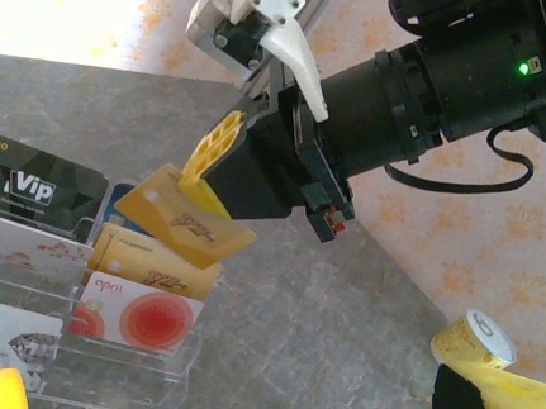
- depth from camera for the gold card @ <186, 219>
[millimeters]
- 320 millimeters
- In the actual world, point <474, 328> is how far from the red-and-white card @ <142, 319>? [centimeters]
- 43.1 centimeters
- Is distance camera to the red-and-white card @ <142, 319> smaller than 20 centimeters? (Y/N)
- N
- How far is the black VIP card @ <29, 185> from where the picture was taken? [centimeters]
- 31.8 centimeters
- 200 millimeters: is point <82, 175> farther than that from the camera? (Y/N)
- Y
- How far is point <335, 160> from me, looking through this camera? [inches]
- 10.5 inches
